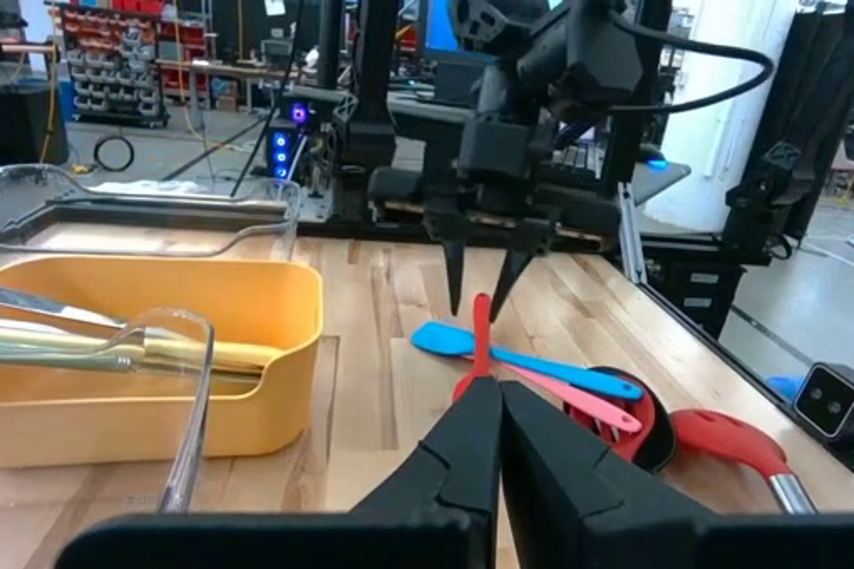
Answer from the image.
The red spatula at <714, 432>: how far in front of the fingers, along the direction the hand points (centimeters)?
~22.2 cm
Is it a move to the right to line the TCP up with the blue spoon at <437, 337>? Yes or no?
no
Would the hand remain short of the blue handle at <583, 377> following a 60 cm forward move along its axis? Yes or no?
no
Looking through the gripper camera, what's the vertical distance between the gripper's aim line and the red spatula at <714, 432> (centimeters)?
15.2 cm down
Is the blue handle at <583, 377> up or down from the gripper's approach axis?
down
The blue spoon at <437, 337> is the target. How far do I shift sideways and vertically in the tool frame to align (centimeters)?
2.2 cm to the left / 14.3 cm down
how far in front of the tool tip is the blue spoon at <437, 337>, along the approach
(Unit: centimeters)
~36.6 cm
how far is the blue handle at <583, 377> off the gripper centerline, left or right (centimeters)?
8.5 cm to the right
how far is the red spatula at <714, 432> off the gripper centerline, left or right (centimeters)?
17.1 cm to the right
